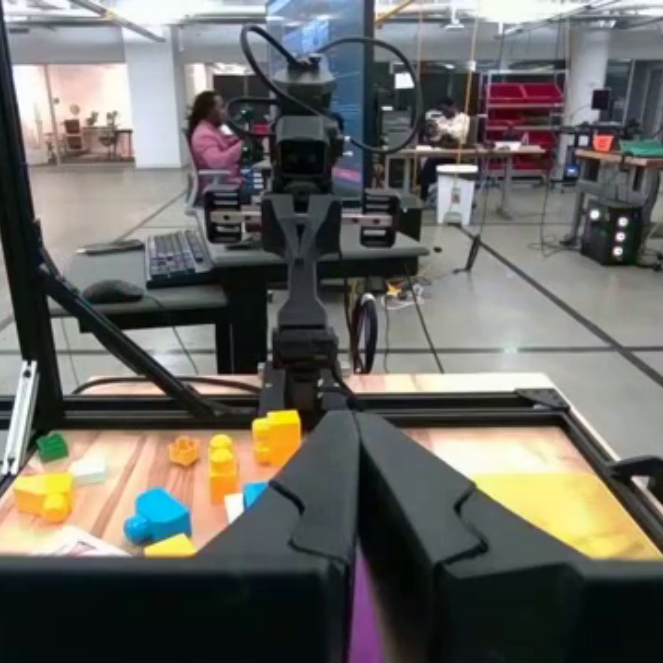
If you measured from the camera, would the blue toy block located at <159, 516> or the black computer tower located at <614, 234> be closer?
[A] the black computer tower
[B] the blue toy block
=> B
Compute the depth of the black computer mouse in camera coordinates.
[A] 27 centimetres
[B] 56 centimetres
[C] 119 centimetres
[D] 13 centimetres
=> C
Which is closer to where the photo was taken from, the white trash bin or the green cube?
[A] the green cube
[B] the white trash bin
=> A
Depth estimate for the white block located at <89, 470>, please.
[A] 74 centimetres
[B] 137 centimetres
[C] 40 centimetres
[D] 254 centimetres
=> A
